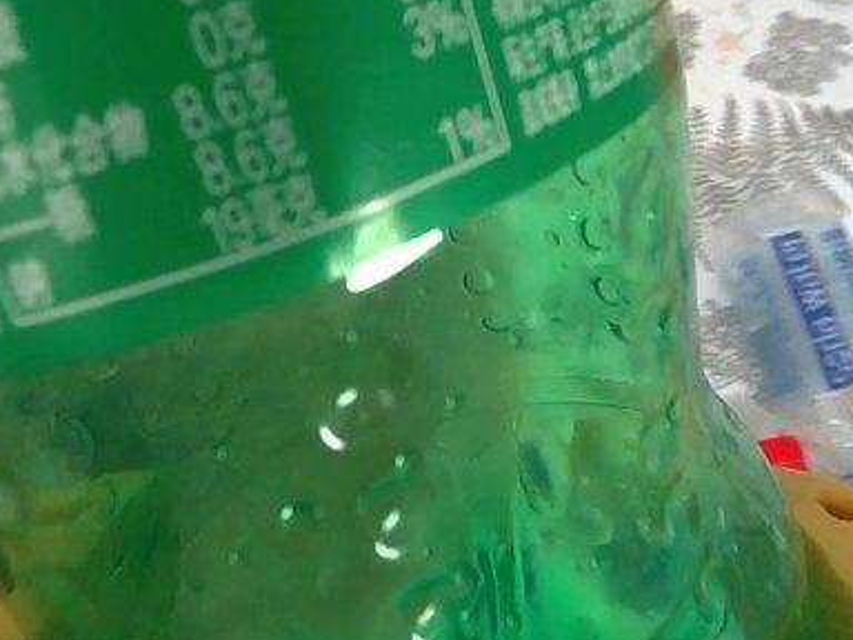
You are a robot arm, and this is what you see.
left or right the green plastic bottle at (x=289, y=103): left
